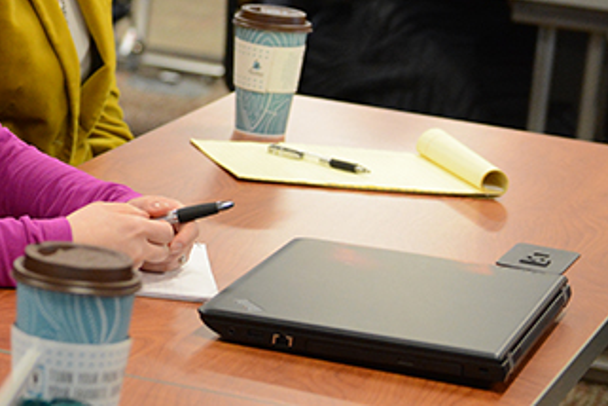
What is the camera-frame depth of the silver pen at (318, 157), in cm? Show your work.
Edge pixels: (268, 147), (369, 172)
Real size parallel to the image plane ≈ 13.6 cm
Size in pixels = √((369 − 268)² + (172 − 147)²) = 104 px
Focal length ≈ 3010 px
Depth = focal length × real size / size in pixels = 3010 × 13.6 / 104 = 393.6 cm
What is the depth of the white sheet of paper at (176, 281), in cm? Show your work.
Edge pixels: (138, 291), (217, 291)
Real size parallel to the image plane ≈ 8.8 cm
Size in pixels = 217 − 138 = 79 px
Depth = focal length × real size / size in pixels = 3010 × 8.8 / 79 = 335.3 cm
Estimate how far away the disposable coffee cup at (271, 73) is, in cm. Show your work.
Edge pixels: (273, 5), (263, 142)
Real size parallel to the image plane ≈ 18.3 cm
Size in pixels = √((273 − 263)² + (142 − 5)²) = 137 px
Depth = focal length × real size / size in pixels = 3010 × 18.3 / 137 = 402.1 cm
